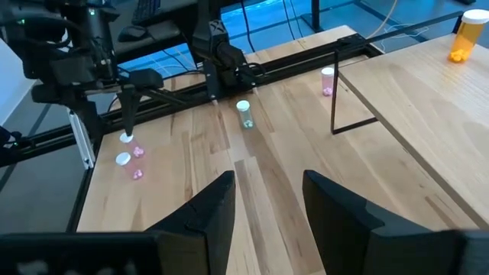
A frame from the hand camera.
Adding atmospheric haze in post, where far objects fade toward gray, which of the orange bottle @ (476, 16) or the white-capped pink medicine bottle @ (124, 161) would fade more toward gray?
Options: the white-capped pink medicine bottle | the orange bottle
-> the white-capped pink medicine bottle
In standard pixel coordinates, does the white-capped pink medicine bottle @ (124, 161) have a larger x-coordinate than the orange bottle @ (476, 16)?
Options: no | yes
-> no
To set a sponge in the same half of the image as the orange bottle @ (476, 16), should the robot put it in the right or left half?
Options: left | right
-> right
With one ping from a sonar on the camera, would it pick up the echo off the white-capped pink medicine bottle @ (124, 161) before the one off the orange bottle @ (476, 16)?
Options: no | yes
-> no
